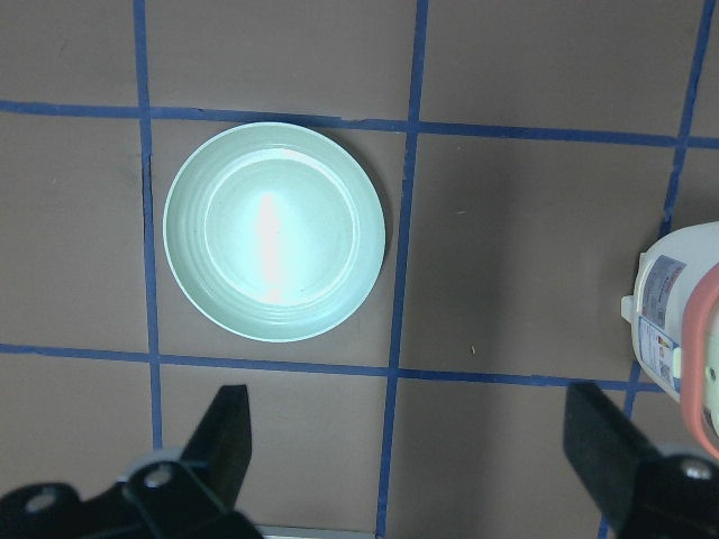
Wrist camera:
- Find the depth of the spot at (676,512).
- 0.10 meters.
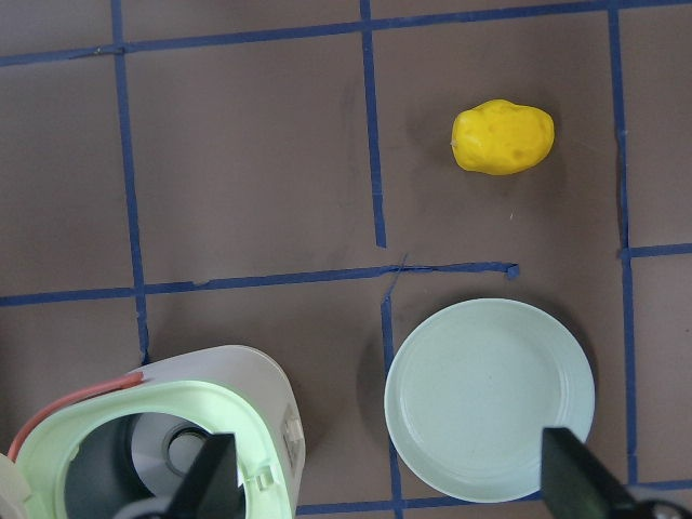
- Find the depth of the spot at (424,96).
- 0.48 meters.
